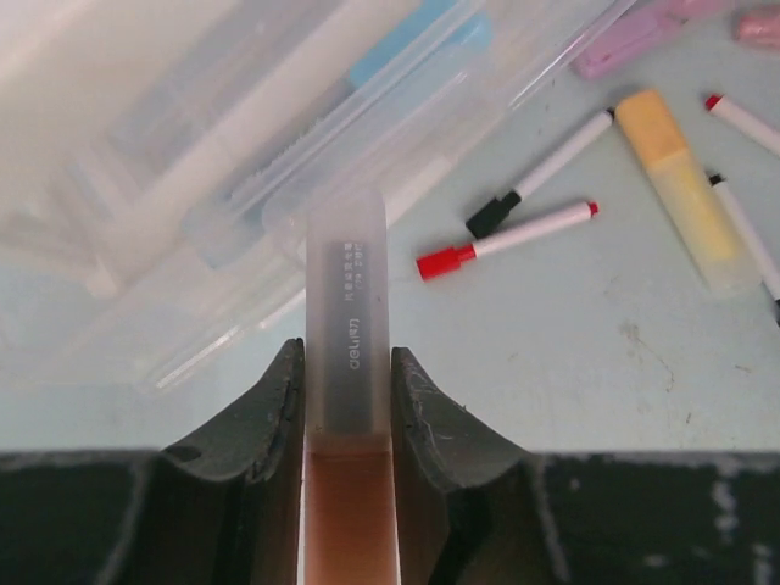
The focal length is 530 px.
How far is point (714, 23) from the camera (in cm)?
29.3
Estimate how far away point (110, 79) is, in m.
0.125
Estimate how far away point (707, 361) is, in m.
0.272
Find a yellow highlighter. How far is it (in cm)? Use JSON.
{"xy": [645, 118], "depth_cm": 28.0}
